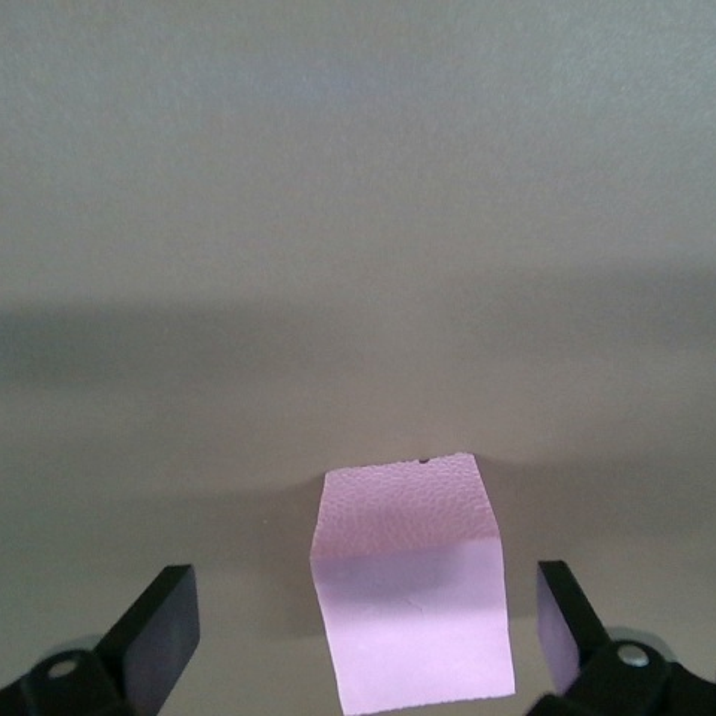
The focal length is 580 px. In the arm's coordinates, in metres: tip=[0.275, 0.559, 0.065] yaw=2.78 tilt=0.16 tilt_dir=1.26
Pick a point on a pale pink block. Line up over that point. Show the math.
Pale pink block: at (410, 589)
Where the gripper would land: (371, 523)
Gap right in the picture ~ 0.012 m
Gap up in the picture ~ -0.017 m
Picture right, in the arm's axes = (cos(yaw), sin(yaw)) = (cos(2.78), sin(2.78)) = (-0.935, 0.354)
Picture up, in the arm's axes = (-sin(yaw), cos(yaw)) = (-0.354, -0.935)
Move = gap right * picture right + gap up * picture up = 0.012 * (-0.935, 0.354) + (-0.017) * (-0.354, -0.935) = (-0.005, 0.020) m
Goal = tip + move = (0.275, 0.559) + (-0.005, 0.020) = (0.270, 0.579) m
Length of the move = sqrt((-0.005)**2 + 0.020**2) = 0.021 m
Lined up before moving (within 0.02 m)? 0.021 >= 0.02, so no
